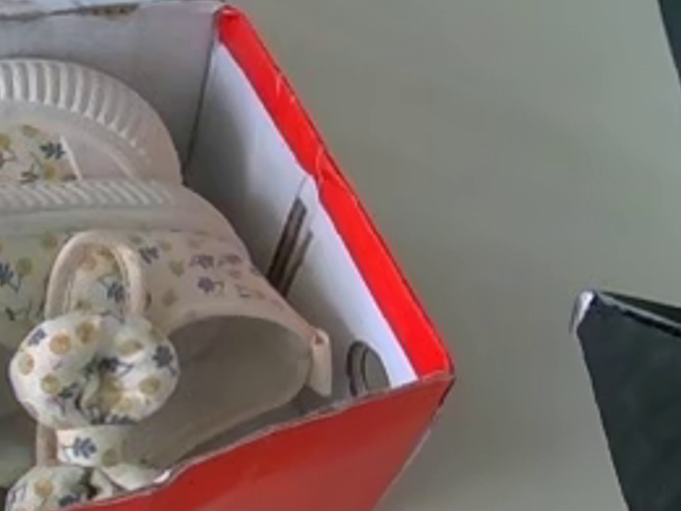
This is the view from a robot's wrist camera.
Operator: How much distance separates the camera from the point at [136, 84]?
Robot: Looking through the camera, the point at [136, 84] is about 29.7 centimetres away.
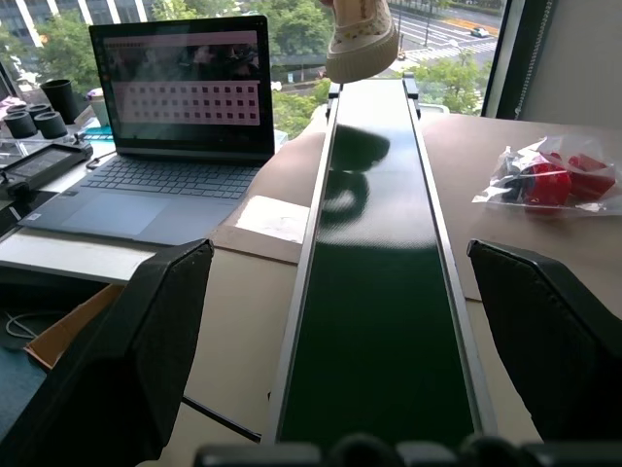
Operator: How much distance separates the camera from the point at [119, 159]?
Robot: Looking through the camera, the point at [119, 159] is about 67.9 centimetres away.
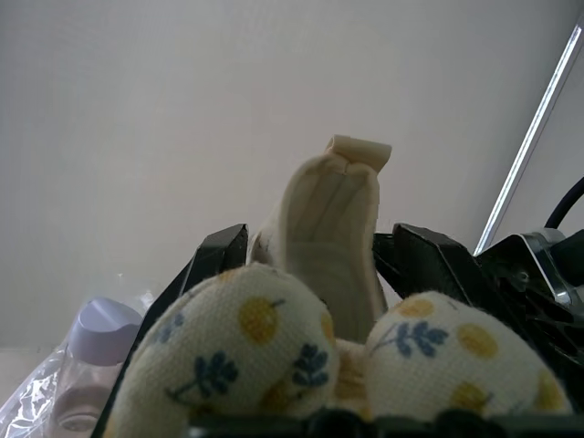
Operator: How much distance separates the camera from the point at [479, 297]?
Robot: Looking through the camera, the point at [479, 297] is about 6.8 centimetres away.
